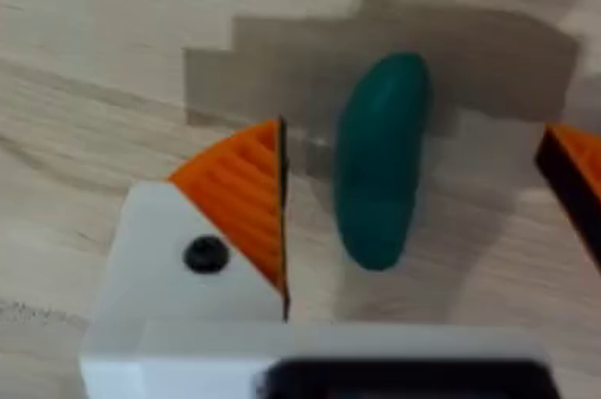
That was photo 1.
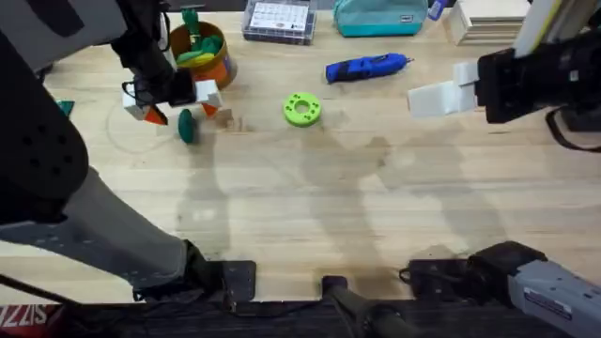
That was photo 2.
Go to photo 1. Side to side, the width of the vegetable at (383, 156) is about 32 millimeters.
